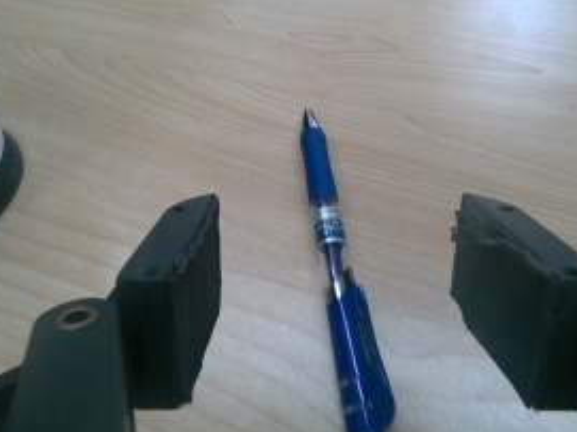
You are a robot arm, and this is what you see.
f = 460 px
Locate a blue pen and estimate the distance from the camera (inches). column 324, row 211, 7 inches
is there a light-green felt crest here no
Between pixel column 5, row 347 and pixel column 388, row 137, which is further from where the shot was taken? pixel column 388, row 137
